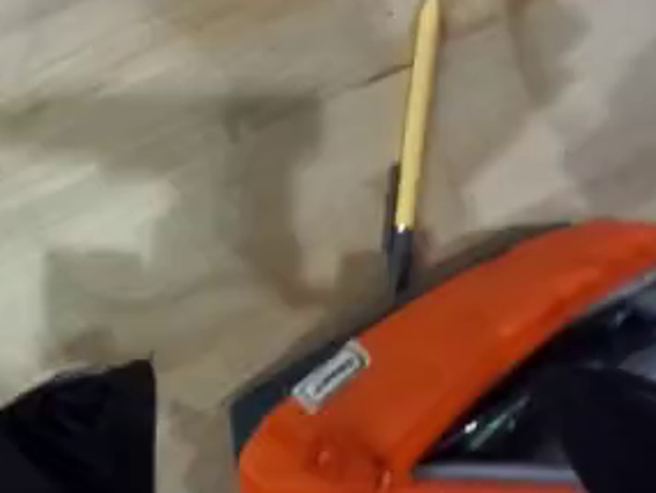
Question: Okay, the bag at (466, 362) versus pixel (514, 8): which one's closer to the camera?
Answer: bag at (466, 362)

